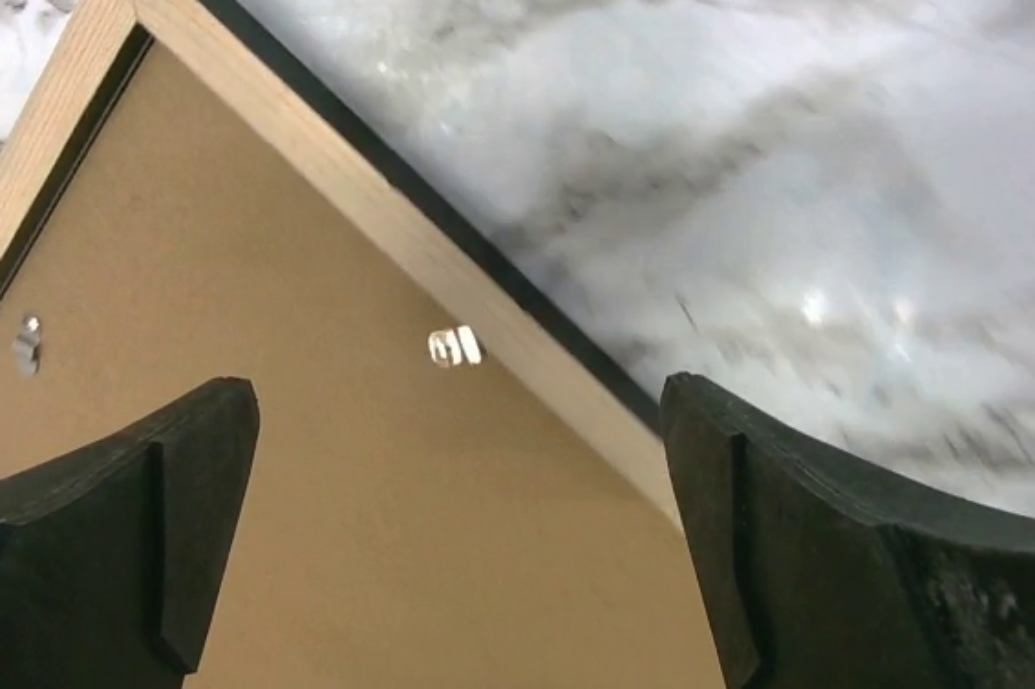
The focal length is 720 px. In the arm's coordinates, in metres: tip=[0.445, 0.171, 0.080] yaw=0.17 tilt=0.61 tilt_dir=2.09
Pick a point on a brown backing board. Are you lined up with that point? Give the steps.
Brown backing board: pixel (443, 571)
Where the gripper would land if lowered vertically: (506, 319)
Offset right in the image ~ -0.025 m
Offset up in the image ~ -0.095 m
Image right, in the arm's axes = (cos(yaw), sin(yaw)) = (cos(0.17), sin(0.17)) = (0.986, 0.169)
Image up, in the arm's axes = (-sin(yaw), cos(yaw)) = (-0.169, 0.986)
Move = offset right * image right + offset up * image up = -0.025 * (0.986, 0.169) + (-0.095) * (-0.169, 0.986) = (-0.009, -0.098) m
Target = tip + move = (0.445, 0.171) + (-0.009, -0.098) = (0.436, 0.073) m
Distance to move = sqrt((-0.009)**2 + (-0.098)**2) = 0.098 m
Lined up (within 0.02 m)? 0.098 >= 0.02, so no
